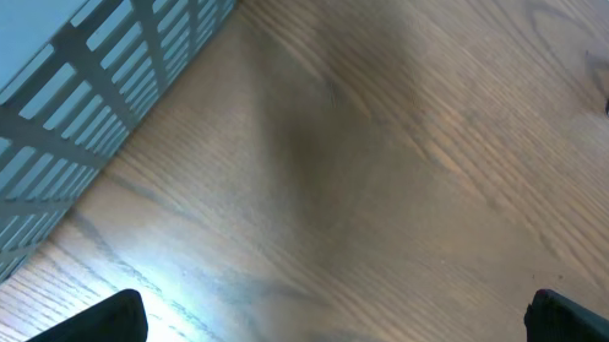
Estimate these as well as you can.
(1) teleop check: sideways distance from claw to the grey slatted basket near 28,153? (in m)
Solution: Approximately 0.142 metres left.
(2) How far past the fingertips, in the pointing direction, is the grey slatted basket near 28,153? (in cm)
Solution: 9.9 centimetres along the approach axis.
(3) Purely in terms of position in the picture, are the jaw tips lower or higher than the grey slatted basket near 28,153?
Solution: In the picture, the jaw tips appear lower than the grey slatted basket near 28,153.
